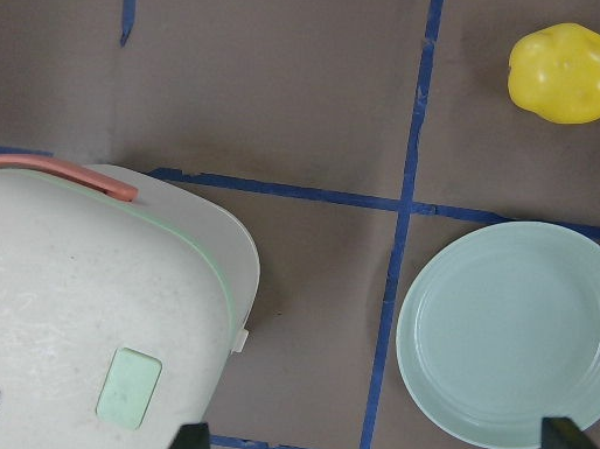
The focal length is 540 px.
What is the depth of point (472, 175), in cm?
44.5
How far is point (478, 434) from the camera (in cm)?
46.8
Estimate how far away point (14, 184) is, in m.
0.291
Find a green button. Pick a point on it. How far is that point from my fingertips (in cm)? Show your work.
Where the fingertips would meet: at (372, 434), depth ≈ 16.0 cm
Green button: at (127, 386), depth ≈ 29.2 cm
Forward = object depth − fingertip depth = 29.2 − 16.0 = 13.2 cm
Right of the fingertips ≈ -12.4 cm
Down from the fingertips ≈ 2.4 cm
Total distance = √(forward² + right² + down²) = √(13.2² + (-12.4)² + 2.4²) = 18.3 cm
